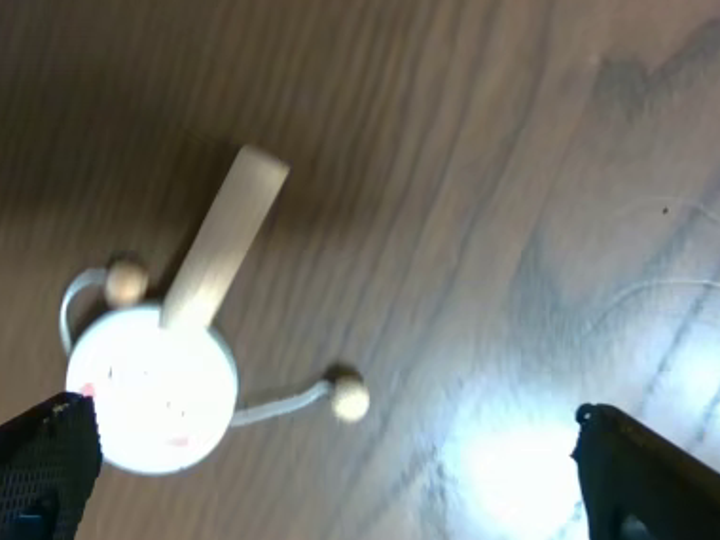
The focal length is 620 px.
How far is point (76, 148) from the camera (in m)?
0.187
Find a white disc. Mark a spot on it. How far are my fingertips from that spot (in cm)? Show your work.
Where the fingertips would meet: at (332, 450), depth ≈ 9.5 cm
White disc: at (156, 372), depth ≈ 18.3 cm
Forward = object depth - fingertip depth = 18.3 - 9.5 = 8.8 cm
Right of the fingertips ≈ -5.3 cm
Down from the fingertips ≈ 0.9 cm
Distance = √(forward² + right² + down²) = √(8.8² + (-5.3)² + 0.9²) = 10.3 cm
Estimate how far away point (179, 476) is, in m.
0.194
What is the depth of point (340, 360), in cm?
19.0
